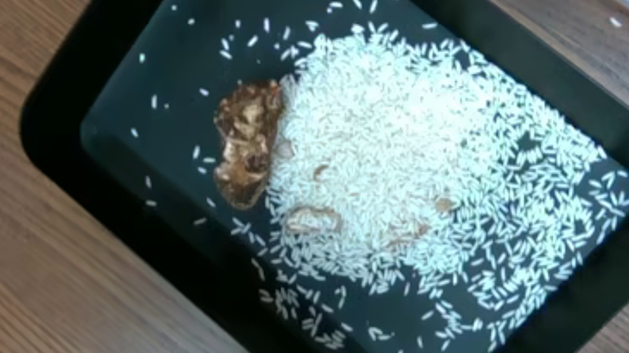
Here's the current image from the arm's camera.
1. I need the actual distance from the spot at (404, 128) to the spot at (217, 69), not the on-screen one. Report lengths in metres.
0.100 m
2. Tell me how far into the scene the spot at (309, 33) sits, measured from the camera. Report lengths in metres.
0.286 m
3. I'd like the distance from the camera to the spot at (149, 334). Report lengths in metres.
0.308 m
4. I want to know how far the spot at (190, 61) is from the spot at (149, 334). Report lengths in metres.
0.154 m
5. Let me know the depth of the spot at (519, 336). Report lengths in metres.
0.277 m
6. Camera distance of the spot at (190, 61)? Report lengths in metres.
0.295 m
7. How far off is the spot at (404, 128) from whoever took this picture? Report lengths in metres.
0.279 m
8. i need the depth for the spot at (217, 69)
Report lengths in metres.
0.293 m
